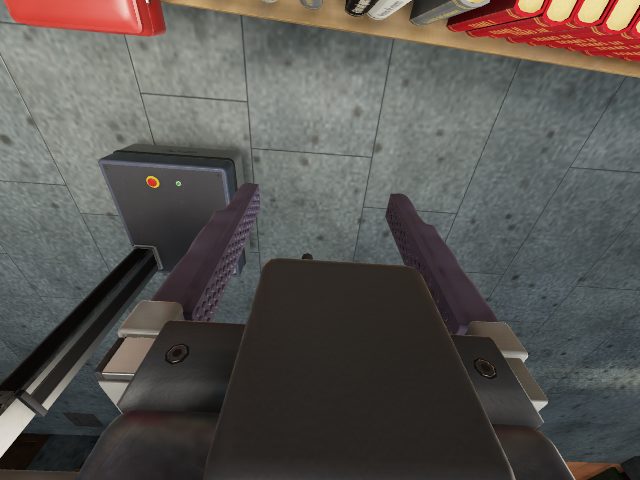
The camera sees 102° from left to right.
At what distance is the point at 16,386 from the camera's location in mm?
685

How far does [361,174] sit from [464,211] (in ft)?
1.941

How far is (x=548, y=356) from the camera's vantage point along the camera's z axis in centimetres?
210.3

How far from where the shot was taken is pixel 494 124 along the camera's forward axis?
1138 millimetres

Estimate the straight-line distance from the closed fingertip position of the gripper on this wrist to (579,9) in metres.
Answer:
0.331

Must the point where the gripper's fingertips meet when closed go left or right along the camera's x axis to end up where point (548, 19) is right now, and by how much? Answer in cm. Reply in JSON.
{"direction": "right", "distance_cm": 22.3}

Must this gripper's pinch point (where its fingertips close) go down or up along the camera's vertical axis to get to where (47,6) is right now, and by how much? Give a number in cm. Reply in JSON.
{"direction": "up", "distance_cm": 26.3}

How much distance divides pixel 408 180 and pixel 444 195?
21.2 centimetres

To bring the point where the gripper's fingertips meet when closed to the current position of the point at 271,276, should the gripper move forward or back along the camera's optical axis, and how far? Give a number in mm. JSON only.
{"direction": "back", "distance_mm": 120}

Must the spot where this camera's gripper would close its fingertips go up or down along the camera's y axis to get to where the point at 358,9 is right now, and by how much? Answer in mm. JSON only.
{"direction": "up", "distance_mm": 271}

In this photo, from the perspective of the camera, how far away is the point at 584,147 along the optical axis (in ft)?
3.898

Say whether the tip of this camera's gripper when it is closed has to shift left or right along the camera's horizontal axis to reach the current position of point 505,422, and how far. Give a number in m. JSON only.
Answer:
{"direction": "right", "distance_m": 0.032}

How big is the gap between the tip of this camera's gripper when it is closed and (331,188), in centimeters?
116.9

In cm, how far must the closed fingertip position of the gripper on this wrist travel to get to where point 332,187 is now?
116.7

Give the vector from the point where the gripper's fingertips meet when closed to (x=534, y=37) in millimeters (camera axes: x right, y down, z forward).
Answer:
(284, -246, 184)

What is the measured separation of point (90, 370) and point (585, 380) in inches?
170.26

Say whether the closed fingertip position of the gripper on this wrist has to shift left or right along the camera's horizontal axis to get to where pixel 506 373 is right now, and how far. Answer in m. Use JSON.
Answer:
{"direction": "right", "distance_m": 0.038}

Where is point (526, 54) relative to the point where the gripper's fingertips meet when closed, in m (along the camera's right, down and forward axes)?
(0.323, -0.267, 0.247)

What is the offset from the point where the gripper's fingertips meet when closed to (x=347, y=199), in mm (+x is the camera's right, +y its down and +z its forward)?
(138, -182, 1177)

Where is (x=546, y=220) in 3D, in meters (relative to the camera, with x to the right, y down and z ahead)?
(1.210, -0.104, 1.402)
